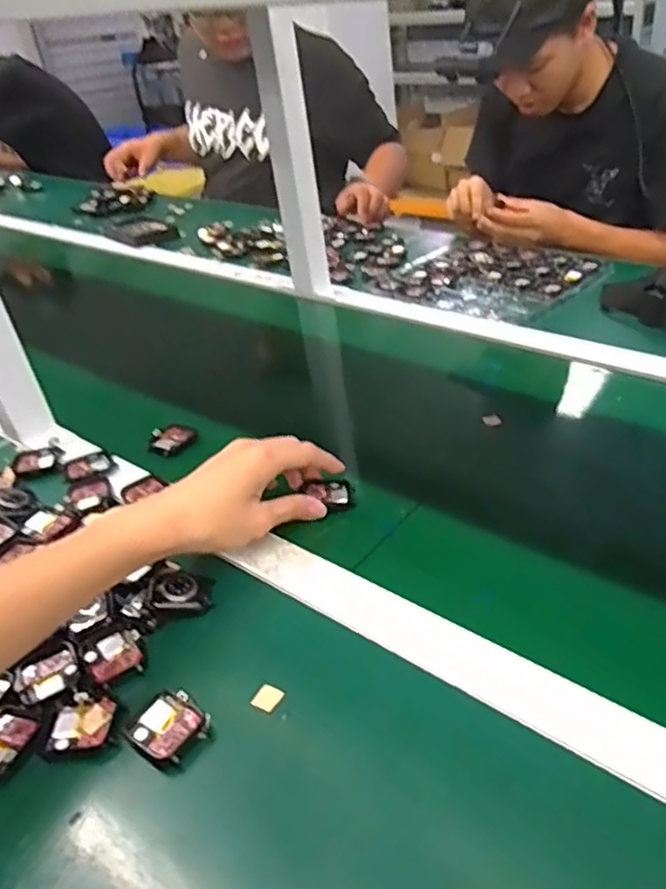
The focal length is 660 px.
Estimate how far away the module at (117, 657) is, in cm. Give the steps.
Edge pixels: (84, 669), (143, 645)
Physical span ≈ 4.3 cm
Apparent span = √((143 - 84)² + (669 - 645)²) = 64 px
Distance = focal length × physical span / apparent span = 660 × 4.3 / 64 = 44.3 cm
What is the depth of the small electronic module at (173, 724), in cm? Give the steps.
Edge pixels: (193, 700), (142, 754)
Physical span ≈ 4.6 cm
Apparent span = √((193 - 142)² + (754 - 700)²) = 74 px
Distance = focal length × physical span / apparent span = 660 × 4.6 / 74 = 41.0 cm
